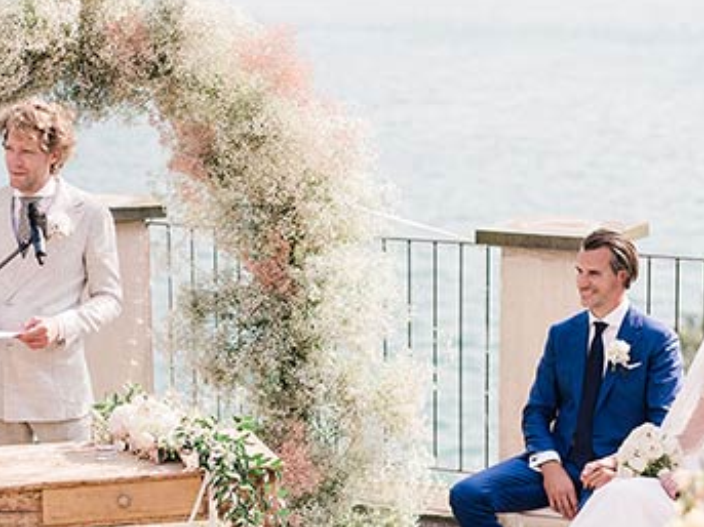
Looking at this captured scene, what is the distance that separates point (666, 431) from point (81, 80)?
2.57m

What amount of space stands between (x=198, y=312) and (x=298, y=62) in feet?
3.59

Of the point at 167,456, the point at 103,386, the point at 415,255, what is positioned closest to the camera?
the point at 167,456

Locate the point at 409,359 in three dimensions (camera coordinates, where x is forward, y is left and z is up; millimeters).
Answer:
(6969, -237, -398)

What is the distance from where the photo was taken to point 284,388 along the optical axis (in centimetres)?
679

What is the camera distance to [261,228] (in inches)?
262

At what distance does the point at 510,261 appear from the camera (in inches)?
293

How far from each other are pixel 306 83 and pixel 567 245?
141 cm

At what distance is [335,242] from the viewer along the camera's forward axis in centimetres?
674

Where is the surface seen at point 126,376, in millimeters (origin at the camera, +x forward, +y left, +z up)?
(7947, 1068, -534)

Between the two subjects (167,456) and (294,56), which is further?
(294,56)

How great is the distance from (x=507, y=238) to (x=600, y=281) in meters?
1.25

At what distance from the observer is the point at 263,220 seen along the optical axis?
21.8 ft

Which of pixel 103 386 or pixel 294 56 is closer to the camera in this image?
pixel 294 56

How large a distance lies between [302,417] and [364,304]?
1.72 feet

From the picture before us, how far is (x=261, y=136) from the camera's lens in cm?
658

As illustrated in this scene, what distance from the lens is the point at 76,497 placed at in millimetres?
5407

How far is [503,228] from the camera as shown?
7427mm

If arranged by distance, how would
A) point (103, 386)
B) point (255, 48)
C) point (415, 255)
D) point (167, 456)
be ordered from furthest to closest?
point (415, 255)
point (103, 386)
point (255, 48)
point (167, 456)

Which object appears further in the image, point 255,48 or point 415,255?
point 415,255

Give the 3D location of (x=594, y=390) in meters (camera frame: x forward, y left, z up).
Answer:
(6.25, -0.89, -0.47)

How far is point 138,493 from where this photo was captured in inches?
215

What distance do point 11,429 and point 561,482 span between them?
2.03 metres
